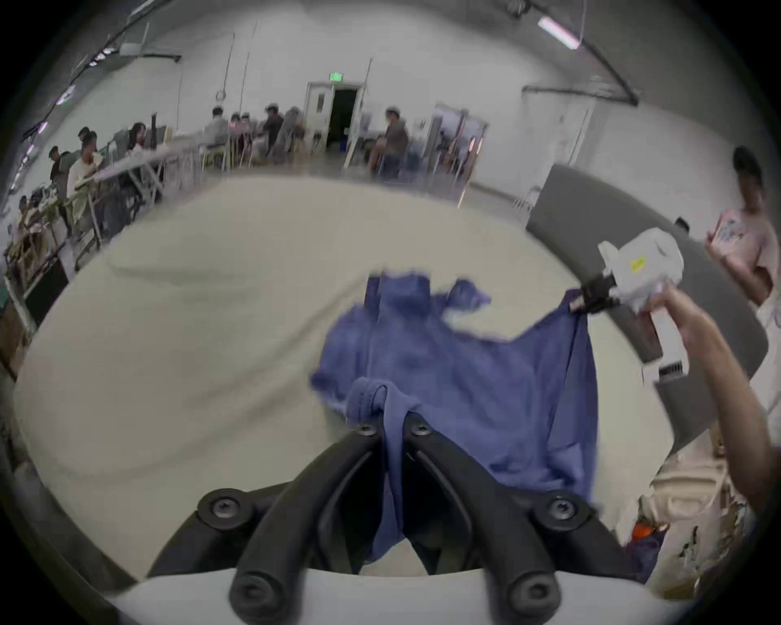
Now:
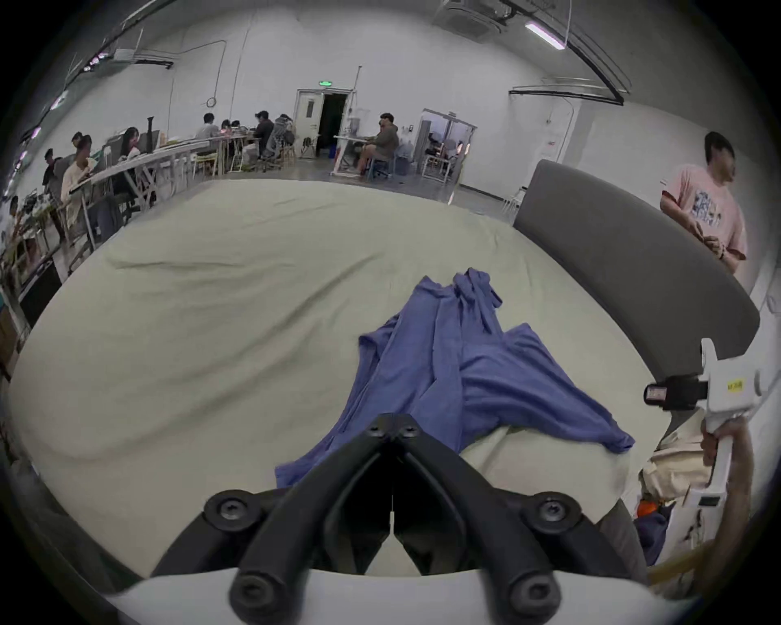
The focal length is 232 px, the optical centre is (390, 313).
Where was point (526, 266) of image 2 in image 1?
[536, 275]
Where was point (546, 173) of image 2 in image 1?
[557, 179]
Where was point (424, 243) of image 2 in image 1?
[434, 251]
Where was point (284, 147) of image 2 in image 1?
[294, 141]
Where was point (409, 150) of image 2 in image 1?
[420, 146]
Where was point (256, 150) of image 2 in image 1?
[266, 144]
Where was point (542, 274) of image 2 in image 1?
[552, 284]
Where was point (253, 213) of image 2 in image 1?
[260, 214]
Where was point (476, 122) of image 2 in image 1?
[488, 119]
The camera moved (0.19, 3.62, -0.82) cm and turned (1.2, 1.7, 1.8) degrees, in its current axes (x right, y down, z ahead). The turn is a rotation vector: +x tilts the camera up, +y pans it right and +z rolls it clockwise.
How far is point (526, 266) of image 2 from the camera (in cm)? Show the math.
Match in image 1: (536, 275)
Lens distortion: too large to triangulate
Depth by eye ≈ 76.7 cm
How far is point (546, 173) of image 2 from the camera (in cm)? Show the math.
Match in image 1: (557, 179)
Lens distortion: too large to triangulate
Depth by eye ≈ 99.8 cm
